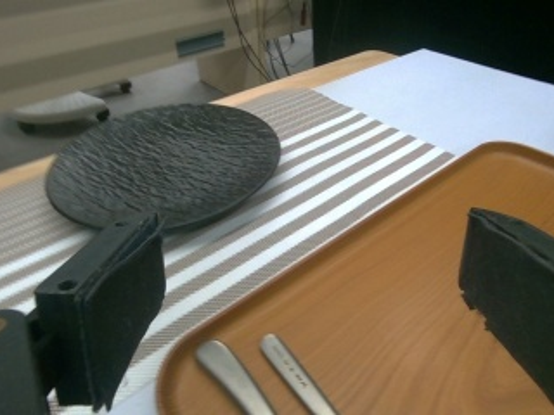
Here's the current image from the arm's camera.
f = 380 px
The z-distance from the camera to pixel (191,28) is 55.6 inches.
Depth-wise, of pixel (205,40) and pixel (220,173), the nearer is pixel (220,173).
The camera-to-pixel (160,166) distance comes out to 13.9 inches.
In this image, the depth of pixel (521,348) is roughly 3.0 inches.
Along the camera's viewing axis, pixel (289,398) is 7.6 inches out.
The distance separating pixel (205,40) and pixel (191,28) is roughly 2.9 inches.
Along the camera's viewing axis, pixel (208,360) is 8.0 inches out.
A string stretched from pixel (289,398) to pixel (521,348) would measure 5.6 inches.
